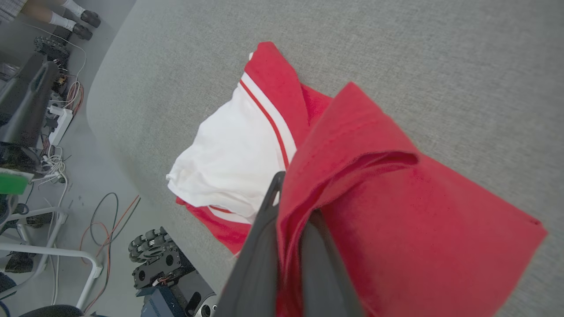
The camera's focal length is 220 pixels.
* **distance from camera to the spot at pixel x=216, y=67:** 251 mm
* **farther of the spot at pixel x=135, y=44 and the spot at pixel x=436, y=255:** the spot at pixel x=135, y=44
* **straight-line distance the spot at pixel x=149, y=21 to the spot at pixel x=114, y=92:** 137 mm
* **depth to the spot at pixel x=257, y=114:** 193 mm
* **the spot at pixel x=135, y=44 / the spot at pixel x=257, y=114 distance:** 333 mm
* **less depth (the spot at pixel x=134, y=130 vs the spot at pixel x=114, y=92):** the spot at pixel x=134, y=130
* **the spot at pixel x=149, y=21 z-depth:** 361 mm
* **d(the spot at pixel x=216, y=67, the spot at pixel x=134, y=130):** 176 mm
